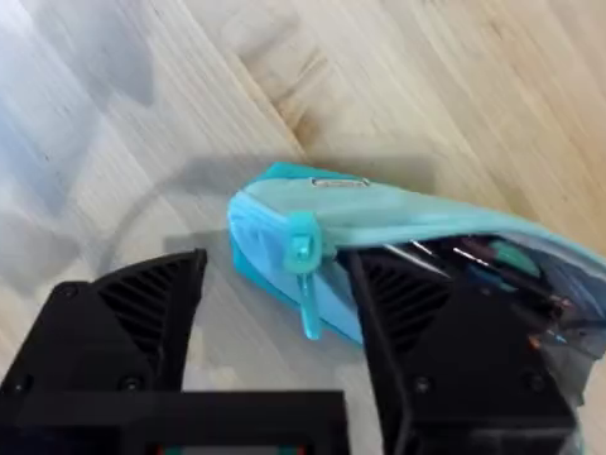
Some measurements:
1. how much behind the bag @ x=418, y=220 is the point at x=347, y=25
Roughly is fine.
0.07 m.
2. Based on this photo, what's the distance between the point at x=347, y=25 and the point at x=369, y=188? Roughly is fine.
0.12 m.
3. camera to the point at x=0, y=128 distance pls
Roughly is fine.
0.28 m.
